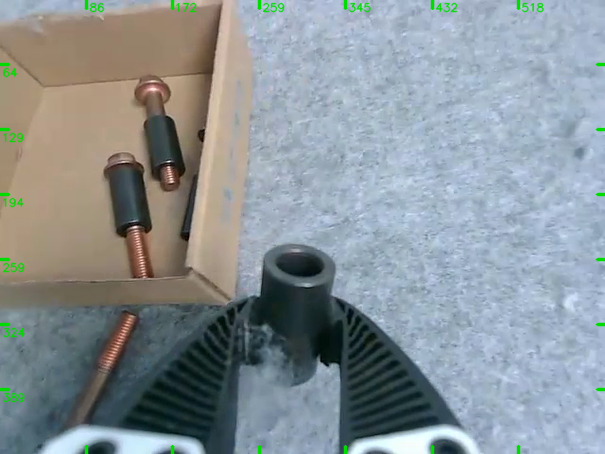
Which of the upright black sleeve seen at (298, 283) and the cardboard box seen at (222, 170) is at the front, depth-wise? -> the upright black sleeve
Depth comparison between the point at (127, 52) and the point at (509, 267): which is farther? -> the point at (127, 52)
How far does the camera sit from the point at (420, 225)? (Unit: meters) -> 0.217 meters
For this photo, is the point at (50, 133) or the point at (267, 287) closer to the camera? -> the point at (267, 287)
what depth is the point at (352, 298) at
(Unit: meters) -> 0.206 meters
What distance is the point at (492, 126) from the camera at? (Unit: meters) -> 0.236 meters
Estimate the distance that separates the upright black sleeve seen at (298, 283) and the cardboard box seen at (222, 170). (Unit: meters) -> 0.108 meters
